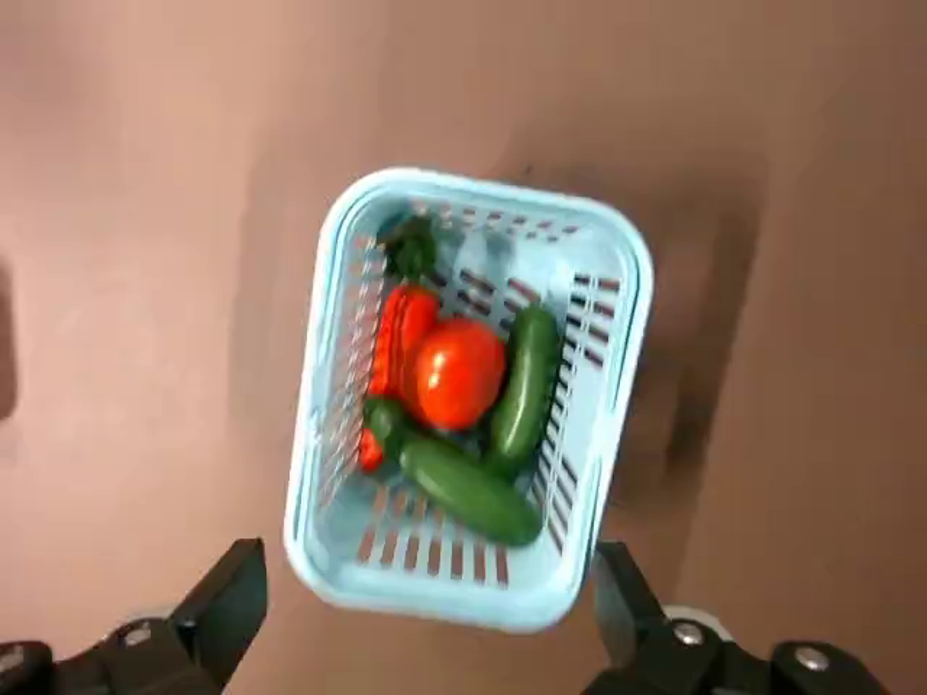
To be in line with the shopping basket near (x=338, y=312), the fingertips should slide 70 millimetres to the left.
The sideways and vertical offset from the gripper's axis to the tomato is 3 millimetres to the right and 6 millimetres up.
The remaining forward travel before the fingers are even with the shopping basket is 197 millimetres.
In the pointing direction, the distance still to close between the jaws and the tomato is 270 millimetres.
The gripper, to aim squarely at the shopping basket, must move in the image up.
